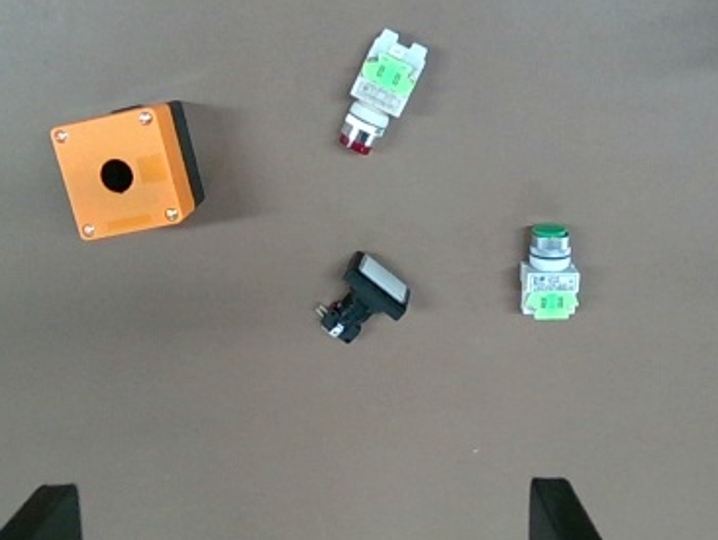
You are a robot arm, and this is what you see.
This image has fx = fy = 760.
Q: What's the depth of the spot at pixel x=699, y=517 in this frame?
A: 618 mm
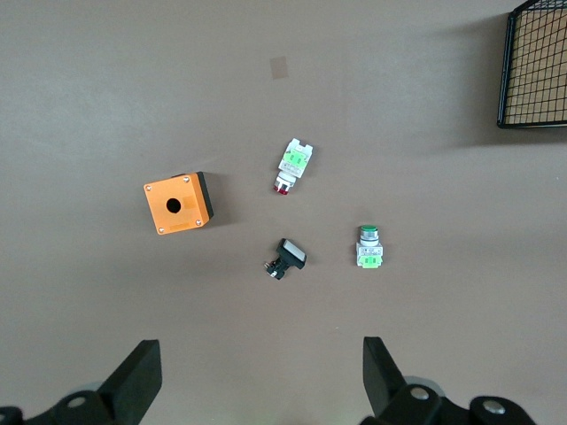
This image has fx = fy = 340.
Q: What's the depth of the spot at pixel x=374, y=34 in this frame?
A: 490 mm
